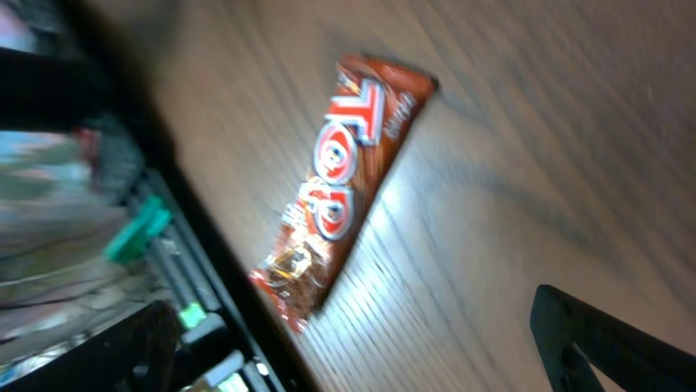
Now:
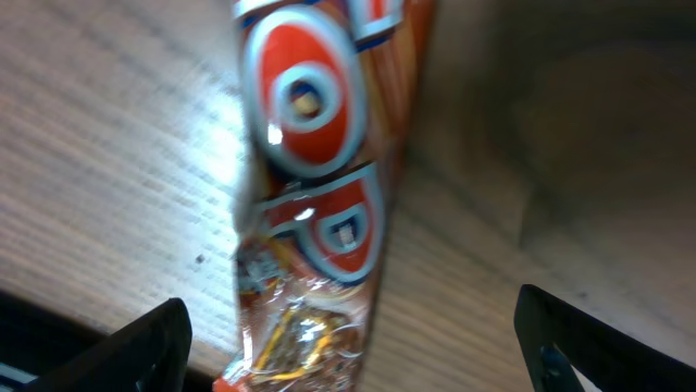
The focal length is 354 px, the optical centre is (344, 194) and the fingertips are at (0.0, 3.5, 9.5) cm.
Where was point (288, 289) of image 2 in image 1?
[302, 231]
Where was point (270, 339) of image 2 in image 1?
[285, 251]
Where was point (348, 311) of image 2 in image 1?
[322, 255]
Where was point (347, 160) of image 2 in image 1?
[342, 183]
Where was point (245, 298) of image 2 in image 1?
[284, 227]
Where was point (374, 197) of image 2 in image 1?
[349, 204]
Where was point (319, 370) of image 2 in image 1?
[299, 281]
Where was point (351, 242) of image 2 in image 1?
[334, 219]
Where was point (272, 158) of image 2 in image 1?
[315, 171]
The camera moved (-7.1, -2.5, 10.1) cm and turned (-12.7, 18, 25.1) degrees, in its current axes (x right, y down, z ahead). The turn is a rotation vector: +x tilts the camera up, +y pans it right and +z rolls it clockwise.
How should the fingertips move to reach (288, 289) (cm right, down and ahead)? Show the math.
In image 1: (302, 231)
Lens distortion: small
Corrected for the turn = (302, 231) rotated by (12.7, -18, -25.1) degrees = (189, 195)
Parallax in x = 189 - 288 = -99 px
Pixels from centre = 189 - 344 = -155 px
Depth = (focal length * move right - pixels from centre * move ahead) / parallax = (354 * (-7.1) - (-155) * 10.1) / (-99) = (-2513.4 - (-1565.5)) / (-99) = -947.9 / (-99) = 9.6 cm
Right of the camera = (x - centre x) * depth / focal length = (288 - 344) * 9.6 / 354 = -1.5 cm
Down from the camera = (y - centre y) * depth / focal length = (289 - 194) * 9.6 / 354 = 2.6 cm
Offset = (right, down, depth) - fingertips = (-1.5, 2.6, 9.6) - (0.0, 3.5, 9.5) = (-1.5, -0.9, 0.1) cm
Is that point where the fingertips would close? yes
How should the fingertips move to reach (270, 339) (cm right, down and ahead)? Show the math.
In image 1: (285, 251)
Lens distortion: small
Corrected for the turn = (285, 251) rotated by (12.7, -18, -25.1) degrees = (182, 222)
Parallax in y = 222 - 339 = -117 px
Pixels from centre = 222 - 194 = 28 px
Depth = (focal length * move down - pixels from centre * move ahead) / parallax = (354 * (-2.5) - 28 * 10.1) / (-117) = (-885 - 282.8) / (-117) = -1167.8 / (-117) = 10.0 cm
Right of the camera = (x - centre x) * depth / focal length = (270 - 344) * 10.0 / 354 = -2.1 cm
Down from the camera = (y - centre y) * depth / focal length = (339 - 194) * 10.0 / 354 = 4.1 cm
Offset = (right, down, depth) - fingertips = (-2.1, 4.1, 10.0) - (0.0, 3.5, 9.5) = (-2.1, 0.6, 0.5) cm
Is that point where the fingertips would close? maybe
